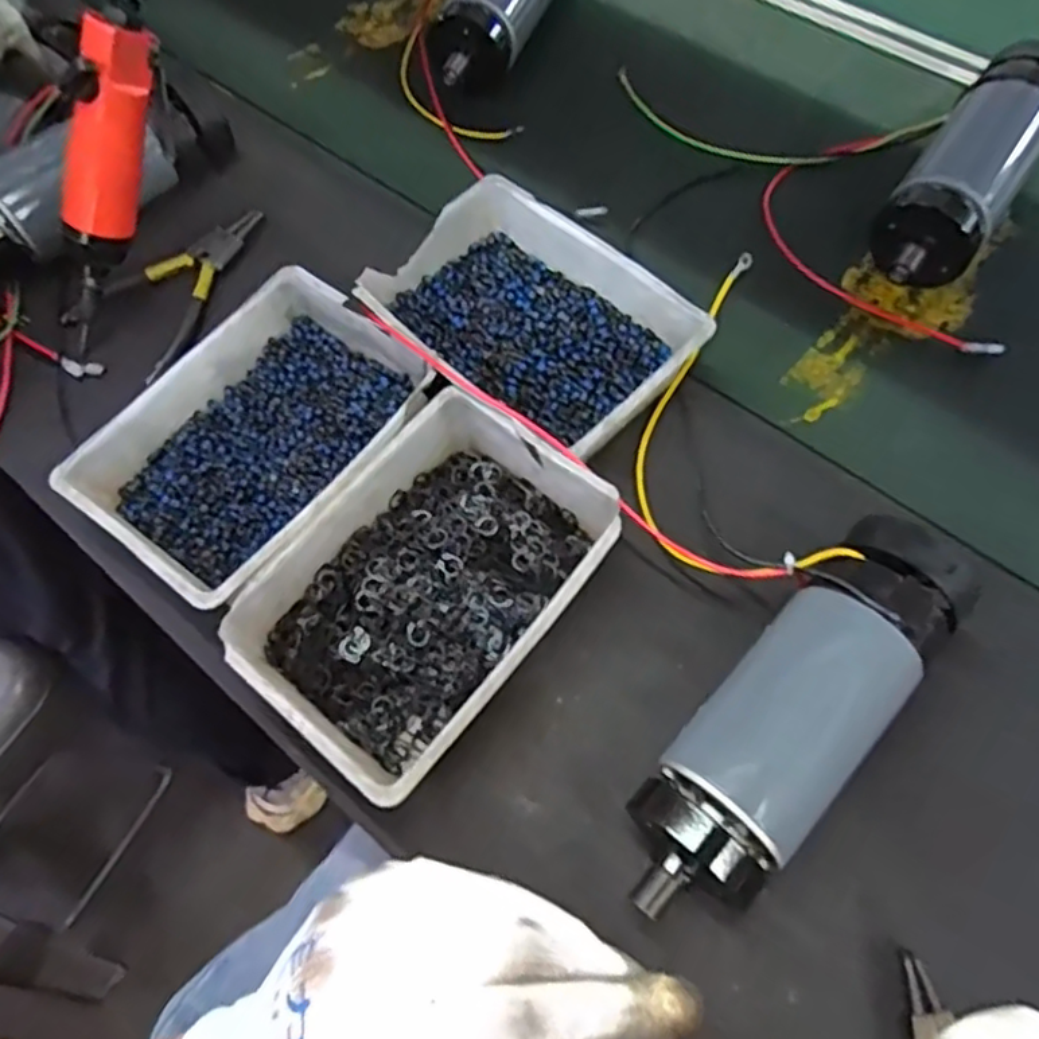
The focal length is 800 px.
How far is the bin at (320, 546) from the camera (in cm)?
44.8
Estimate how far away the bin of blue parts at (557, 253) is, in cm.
53.9
